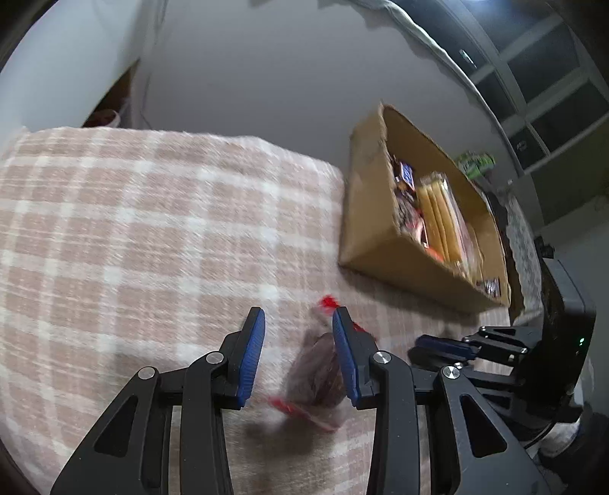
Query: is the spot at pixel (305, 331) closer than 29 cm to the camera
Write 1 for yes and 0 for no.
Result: 1
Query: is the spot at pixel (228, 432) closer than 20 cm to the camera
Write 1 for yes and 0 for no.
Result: 1
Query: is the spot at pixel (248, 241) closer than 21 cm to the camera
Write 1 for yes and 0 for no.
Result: 1
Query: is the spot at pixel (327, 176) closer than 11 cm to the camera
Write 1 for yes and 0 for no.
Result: 0
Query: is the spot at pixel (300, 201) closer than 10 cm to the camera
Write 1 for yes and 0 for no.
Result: 0
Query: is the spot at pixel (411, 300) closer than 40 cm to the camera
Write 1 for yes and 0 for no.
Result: 1
